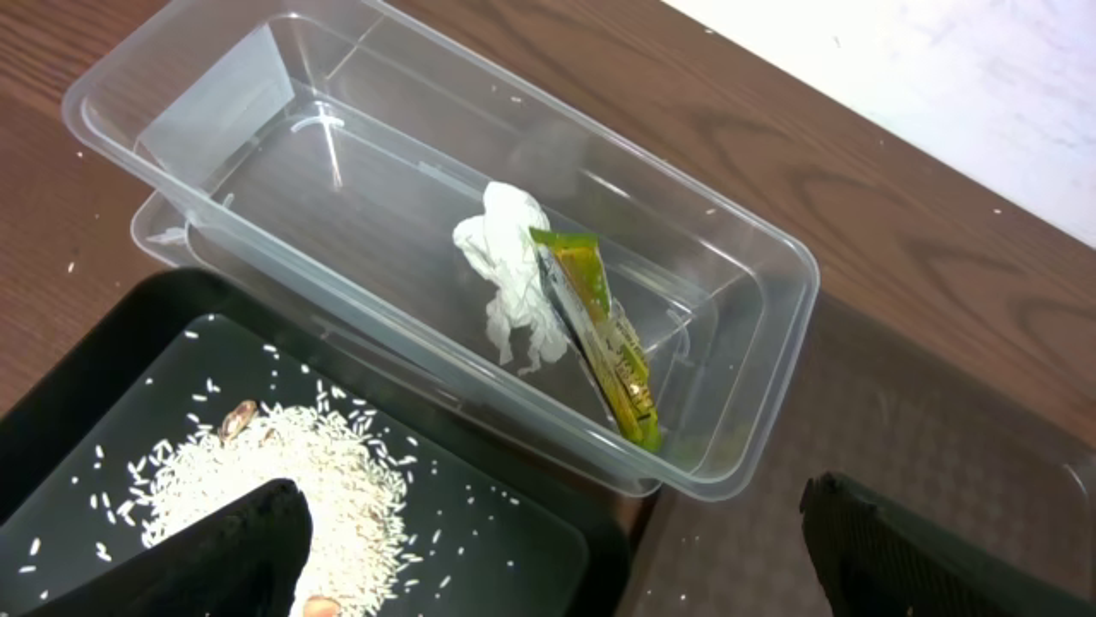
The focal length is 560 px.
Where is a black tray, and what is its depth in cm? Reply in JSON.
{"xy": [538, 564], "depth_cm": 29.1}
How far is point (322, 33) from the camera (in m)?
0.301
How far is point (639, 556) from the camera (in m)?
0.303
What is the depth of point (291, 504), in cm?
9.3
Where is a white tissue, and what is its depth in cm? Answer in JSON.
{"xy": [492, 240], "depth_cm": 31.2}
